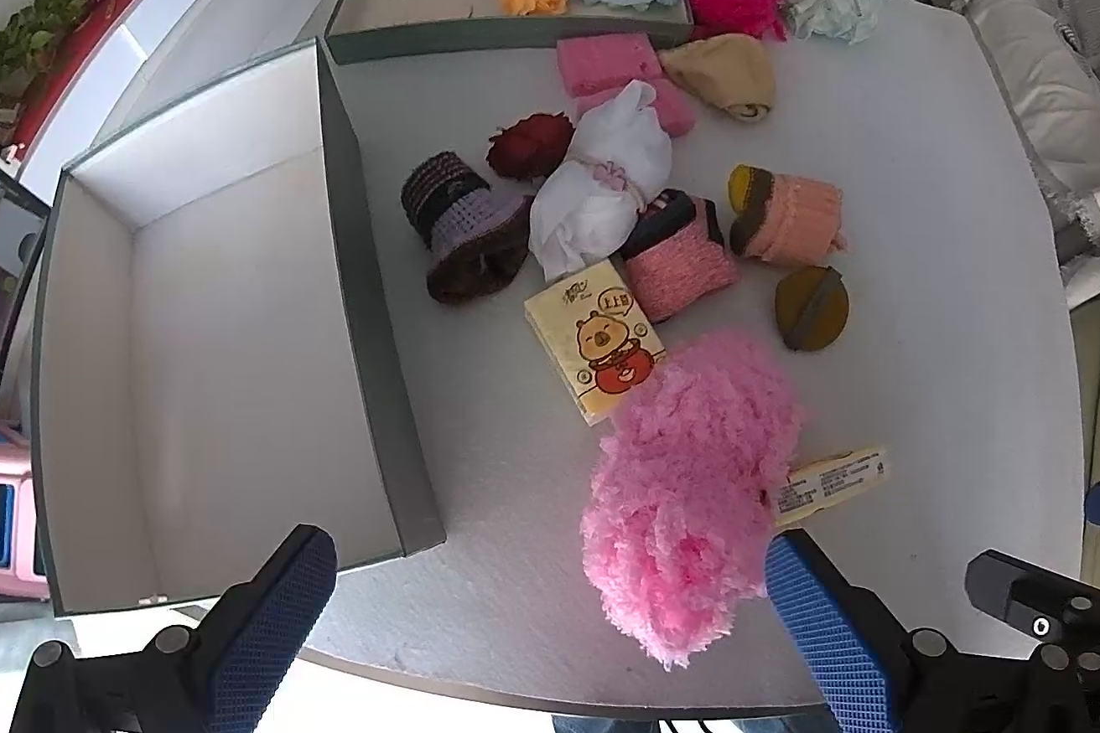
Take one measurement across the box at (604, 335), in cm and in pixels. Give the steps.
Physical size ≈ 5.6 cm
Opposite edges: (554, 365), (643, 314)
Apparent size = √((643 - 554)² + (365 - 314)²) = 103 px
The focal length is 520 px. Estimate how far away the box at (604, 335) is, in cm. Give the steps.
Distance = focal length · physical size / apparent size = 520 · 5.6 / 103 = 28.3 cm
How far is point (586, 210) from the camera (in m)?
0.285
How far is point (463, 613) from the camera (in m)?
0.267
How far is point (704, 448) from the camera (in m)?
0.216
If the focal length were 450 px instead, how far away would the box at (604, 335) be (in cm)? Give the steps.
Distance = focal length · physical size / apparent size = 450 · 5.6 / 103 = 24.5 cm
